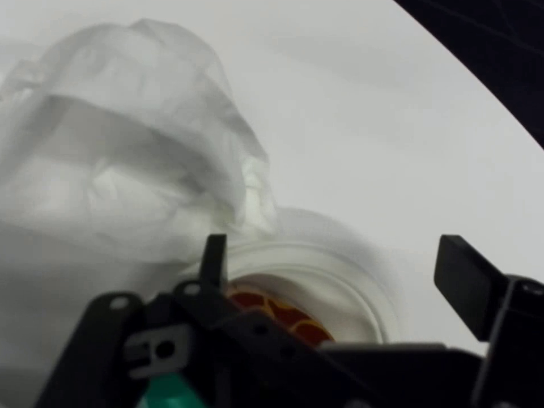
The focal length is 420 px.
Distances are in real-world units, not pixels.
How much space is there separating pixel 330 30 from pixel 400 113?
2.10 inches

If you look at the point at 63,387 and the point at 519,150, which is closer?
the point at 63,387

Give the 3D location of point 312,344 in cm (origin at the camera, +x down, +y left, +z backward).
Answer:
(6.7, -1.9, -20.0)

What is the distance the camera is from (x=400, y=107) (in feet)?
0.676

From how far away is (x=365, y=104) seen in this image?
0.200 m

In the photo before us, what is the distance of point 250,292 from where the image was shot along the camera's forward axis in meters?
0.193

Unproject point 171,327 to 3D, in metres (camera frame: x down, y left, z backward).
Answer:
(0.033, 0.027, -0.111)

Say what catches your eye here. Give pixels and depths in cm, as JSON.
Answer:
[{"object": "paper towel", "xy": [125, 124], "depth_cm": 16.4}]

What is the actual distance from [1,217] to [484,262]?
17.8 centimetres

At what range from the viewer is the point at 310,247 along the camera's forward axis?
200 mm

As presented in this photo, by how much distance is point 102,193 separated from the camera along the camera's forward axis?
0.171 m

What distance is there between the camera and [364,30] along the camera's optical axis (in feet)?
0.626

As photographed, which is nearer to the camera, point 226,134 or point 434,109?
point 226,134

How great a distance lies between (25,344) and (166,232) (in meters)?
0.076

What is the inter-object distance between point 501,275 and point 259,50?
0.125m

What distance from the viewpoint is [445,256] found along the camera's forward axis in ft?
0.525

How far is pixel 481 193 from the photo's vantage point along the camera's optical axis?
234mm
